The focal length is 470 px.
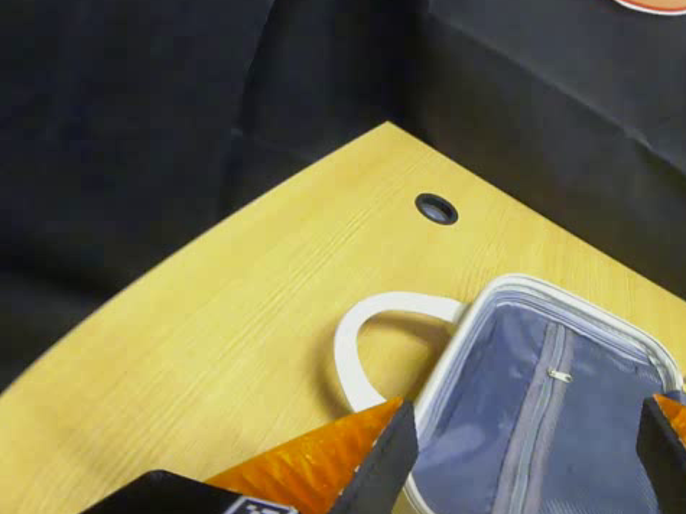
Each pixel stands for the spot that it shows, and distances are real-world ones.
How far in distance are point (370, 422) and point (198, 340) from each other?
181 mm

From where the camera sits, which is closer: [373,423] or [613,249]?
[373,423]

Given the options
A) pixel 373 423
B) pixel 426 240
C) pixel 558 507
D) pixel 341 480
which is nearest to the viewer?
pixel 341 480

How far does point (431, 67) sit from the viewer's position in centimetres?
52.1

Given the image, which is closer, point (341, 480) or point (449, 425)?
point (341, 480)

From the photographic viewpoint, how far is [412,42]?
515mm

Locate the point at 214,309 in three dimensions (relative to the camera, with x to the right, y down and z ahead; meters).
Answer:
(-0.091, 0.041, 0.308)

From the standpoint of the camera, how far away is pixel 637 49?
15.11 inches

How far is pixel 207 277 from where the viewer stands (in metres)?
0.326

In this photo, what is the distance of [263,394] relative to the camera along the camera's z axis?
27.3 cm

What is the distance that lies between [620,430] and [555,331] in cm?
9.8

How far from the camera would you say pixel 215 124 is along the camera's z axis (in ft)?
1.985

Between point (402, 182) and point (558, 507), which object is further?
point (402, 182)

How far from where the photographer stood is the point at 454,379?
0.248 meters

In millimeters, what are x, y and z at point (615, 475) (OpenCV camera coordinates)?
(148, 162, 218)

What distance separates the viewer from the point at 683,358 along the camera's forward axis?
0.404m

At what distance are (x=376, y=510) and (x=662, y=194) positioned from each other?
0.545 meters

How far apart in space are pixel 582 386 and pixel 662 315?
0.290 meters

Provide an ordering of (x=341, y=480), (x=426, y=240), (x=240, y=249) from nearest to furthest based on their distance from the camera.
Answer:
(x=341, y=480)
(x=240, y=249)
(x=426, y=240)

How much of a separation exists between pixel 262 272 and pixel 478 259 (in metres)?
0.221

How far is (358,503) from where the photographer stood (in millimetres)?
101

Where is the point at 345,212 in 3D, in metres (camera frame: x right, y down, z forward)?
(0.002, -0.046, 0.432)

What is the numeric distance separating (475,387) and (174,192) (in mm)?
545
